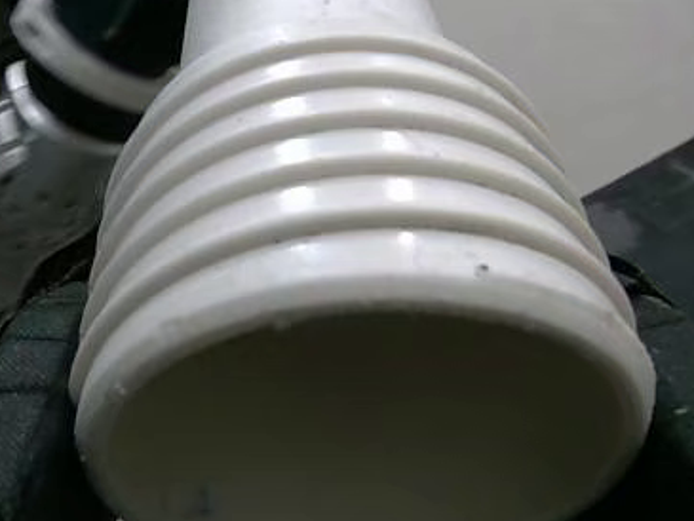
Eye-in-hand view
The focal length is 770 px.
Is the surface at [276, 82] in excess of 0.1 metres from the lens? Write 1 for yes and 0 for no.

0

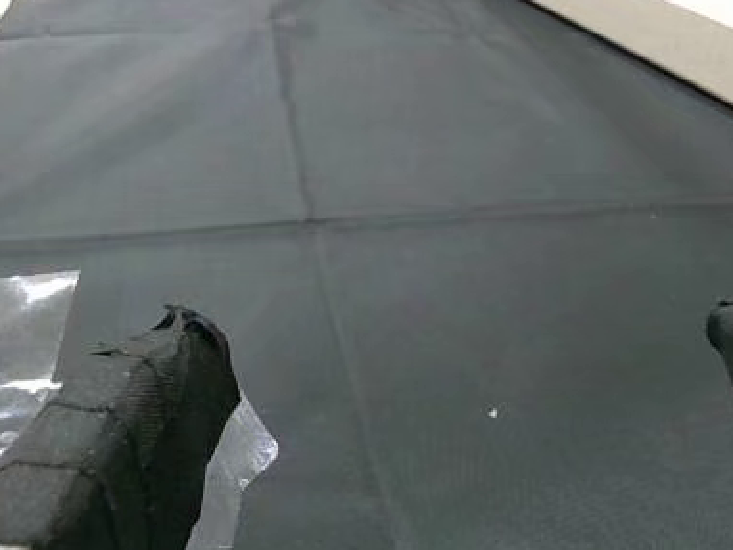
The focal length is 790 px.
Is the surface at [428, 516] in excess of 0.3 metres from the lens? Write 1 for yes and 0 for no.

0

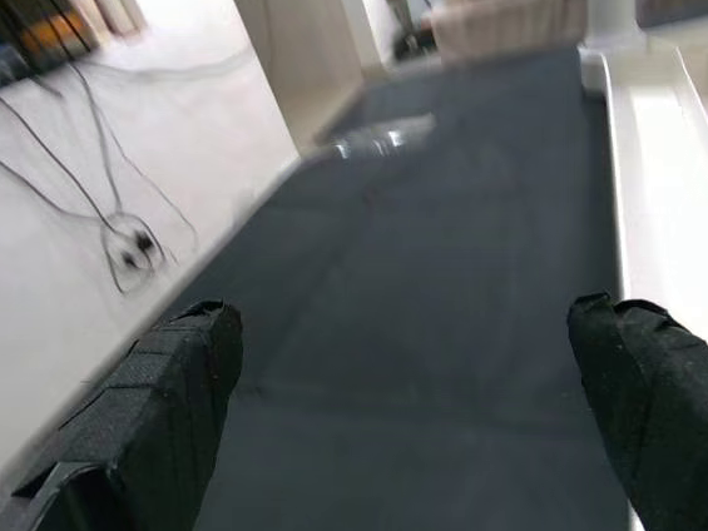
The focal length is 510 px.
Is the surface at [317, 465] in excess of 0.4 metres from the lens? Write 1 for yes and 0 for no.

0

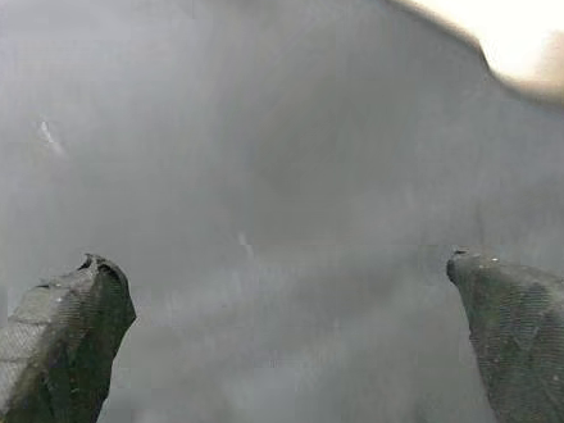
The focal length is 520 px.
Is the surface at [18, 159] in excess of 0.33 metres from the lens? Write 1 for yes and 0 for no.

0

